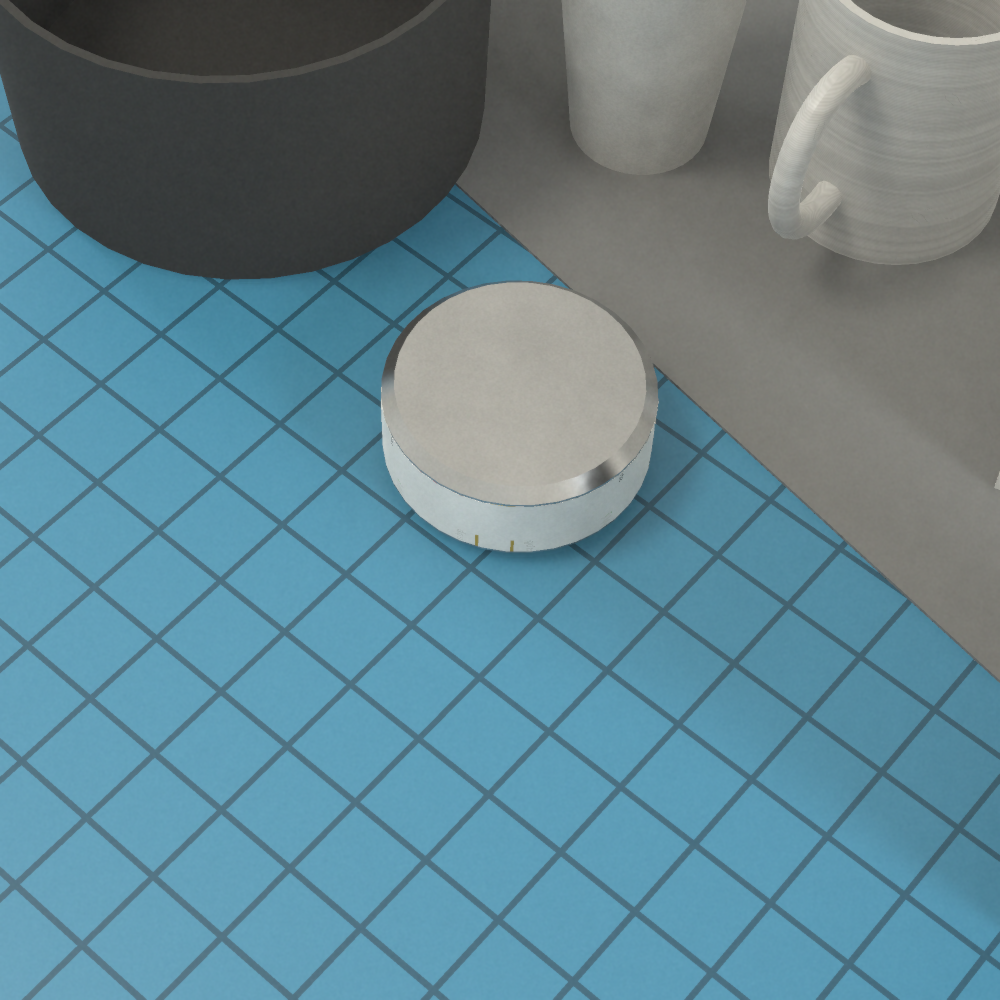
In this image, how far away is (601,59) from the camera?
0.70m

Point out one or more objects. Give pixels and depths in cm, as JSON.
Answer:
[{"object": "mug", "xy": [889, 128], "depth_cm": 67.4}]

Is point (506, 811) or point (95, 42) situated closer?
point (506, 811)

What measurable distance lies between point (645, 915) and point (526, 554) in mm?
122

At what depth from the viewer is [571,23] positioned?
0.70 meters

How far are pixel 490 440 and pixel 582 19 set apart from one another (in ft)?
0.49

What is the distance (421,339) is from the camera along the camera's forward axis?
66.3 centimetres

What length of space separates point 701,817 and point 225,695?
14.4cm

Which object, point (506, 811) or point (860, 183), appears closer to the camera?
point (506, 811)

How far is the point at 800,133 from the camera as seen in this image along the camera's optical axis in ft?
2.14

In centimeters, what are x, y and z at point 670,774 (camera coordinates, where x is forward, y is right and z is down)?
(62.3, 4.9, 7.9)

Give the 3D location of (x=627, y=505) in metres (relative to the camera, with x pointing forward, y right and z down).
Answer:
(0.667, 0.040, 0.002)

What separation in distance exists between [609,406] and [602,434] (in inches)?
0.42

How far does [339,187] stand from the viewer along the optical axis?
0.69m

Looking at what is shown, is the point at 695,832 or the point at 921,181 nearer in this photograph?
the point at 695,832

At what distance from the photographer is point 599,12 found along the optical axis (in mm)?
681

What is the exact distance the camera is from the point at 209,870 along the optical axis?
0.60 metres

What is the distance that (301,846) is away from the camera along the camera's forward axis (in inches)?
23.94
